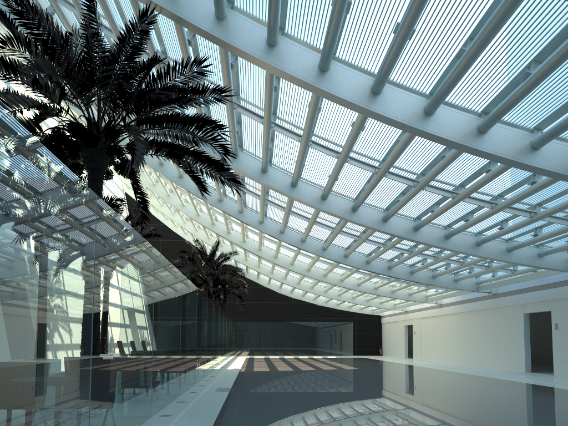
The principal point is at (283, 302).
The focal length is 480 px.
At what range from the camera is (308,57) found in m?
8.07

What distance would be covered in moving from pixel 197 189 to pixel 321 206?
308 inches

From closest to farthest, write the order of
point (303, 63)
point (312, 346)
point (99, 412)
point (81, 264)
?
point (81, 264) → point (99, 412) → point (303, 63) → point (312, 346)

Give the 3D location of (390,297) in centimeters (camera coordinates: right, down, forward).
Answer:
(581, -33, 2643)

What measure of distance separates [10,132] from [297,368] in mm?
19373

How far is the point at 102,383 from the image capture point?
16.6 feet

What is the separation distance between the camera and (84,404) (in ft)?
14.9

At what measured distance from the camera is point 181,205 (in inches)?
1028

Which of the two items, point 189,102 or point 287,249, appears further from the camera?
point 287,249

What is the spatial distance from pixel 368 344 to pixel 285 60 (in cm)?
3251

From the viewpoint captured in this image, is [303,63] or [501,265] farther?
[501,265]

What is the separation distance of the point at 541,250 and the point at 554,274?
57.4 inches

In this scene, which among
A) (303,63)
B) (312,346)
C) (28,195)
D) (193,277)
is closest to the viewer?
(28,195)

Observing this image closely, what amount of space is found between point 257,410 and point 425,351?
73.9ft

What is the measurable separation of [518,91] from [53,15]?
12495 millimetres

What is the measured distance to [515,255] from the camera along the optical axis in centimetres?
1436

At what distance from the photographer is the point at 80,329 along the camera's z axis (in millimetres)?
4428

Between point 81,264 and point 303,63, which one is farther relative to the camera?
point 303,63

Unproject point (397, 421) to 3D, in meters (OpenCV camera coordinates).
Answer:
(1.75, 1.82, 7.42)

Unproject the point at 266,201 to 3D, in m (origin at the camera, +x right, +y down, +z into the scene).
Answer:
(-0.62, -3.63, 17.22)

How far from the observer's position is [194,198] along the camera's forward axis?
76.2ft

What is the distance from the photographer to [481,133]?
8142 mm

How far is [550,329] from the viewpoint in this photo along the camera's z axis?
23866mm
